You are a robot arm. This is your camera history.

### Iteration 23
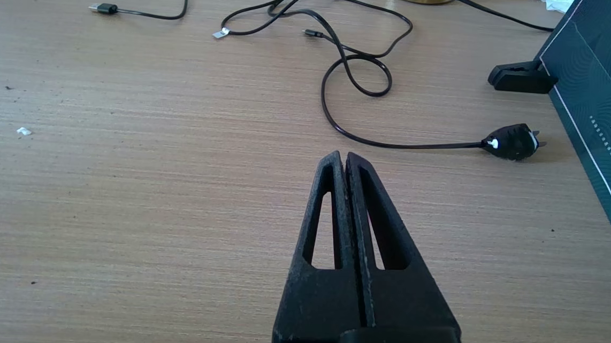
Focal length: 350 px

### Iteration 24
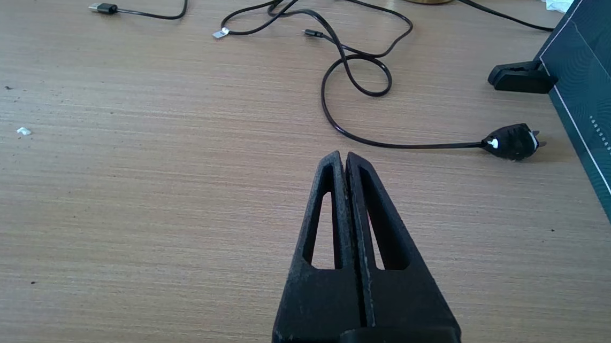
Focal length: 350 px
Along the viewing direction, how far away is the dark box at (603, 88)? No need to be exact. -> 0.28 m.
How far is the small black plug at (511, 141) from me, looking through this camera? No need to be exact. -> 0.28 m.
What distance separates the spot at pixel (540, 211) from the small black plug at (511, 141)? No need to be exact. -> 0.06 m.
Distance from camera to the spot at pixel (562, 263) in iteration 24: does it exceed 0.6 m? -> No.
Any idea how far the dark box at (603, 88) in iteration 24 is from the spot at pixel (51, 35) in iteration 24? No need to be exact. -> 0.54 m.
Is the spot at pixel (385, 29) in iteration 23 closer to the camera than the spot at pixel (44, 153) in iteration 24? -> No.
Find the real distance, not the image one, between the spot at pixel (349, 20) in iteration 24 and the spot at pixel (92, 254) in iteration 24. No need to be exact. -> 0.35 m.
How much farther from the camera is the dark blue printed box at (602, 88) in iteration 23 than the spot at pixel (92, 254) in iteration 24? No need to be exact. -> 0.04 m.
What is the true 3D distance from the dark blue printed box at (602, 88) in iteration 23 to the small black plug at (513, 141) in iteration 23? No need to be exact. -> 0.08 m.
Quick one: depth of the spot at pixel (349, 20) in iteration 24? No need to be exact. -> 0.41 m.
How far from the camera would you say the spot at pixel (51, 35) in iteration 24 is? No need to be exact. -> 0.38 m.
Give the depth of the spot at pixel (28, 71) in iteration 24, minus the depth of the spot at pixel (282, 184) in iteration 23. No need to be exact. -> 0.07 m.
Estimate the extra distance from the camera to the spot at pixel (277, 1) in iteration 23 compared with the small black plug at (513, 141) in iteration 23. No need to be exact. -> 0.14 m.
